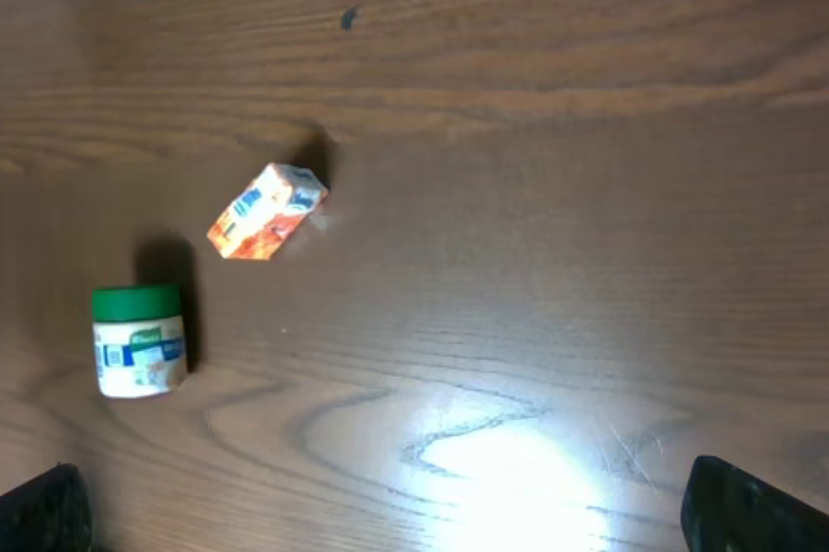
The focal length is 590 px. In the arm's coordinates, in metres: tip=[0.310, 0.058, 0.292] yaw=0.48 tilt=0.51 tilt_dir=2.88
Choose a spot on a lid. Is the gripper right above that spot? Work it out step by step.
Lid: pixel (122, 303)
Where the gripper would land: (561, 313)
Error right in the picture ~ -0.313 m
Error up in the picture ~ -0.001 m
Picture right, in the arm's axes = (cos(yaw), sin(yaw)) = (cos(0.48), sin(0.48)) = (0.887, 0.462)
Picture up, in the arm's axes = (-sin(yaw), cos(yaw)) = (-0.462, 0.887)
Move = error right * picture right + error up * picture up = -0.313 * (0.887, 0.462) + (-0.001) * (-0.462, 0.887) = (-0.277, -0.145) m
Goal = tip + move = (0.310, 0.058) + (-0.277, -0.145) = (0.033, -0.087) m
Distance to move = sqrt((-0.277)**2 + (-0.145)**2) = 0.313 m
Lined up (within 0.02 m)? 0.313 >= 0.02, so no
